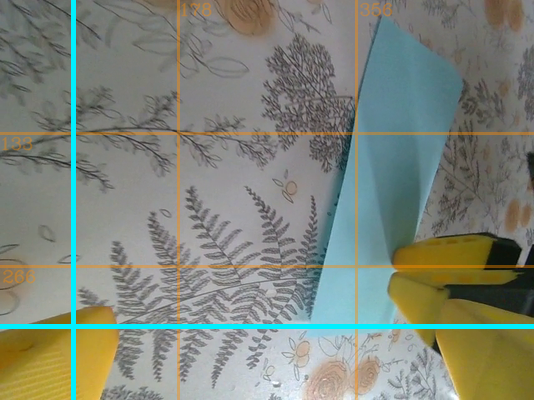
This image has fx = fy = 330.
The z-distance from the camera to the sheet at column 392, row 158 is 8.6 inches.
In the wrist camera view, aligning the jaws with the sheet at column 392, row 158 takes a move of 3.2 inches to the right and 0.1 inches up.
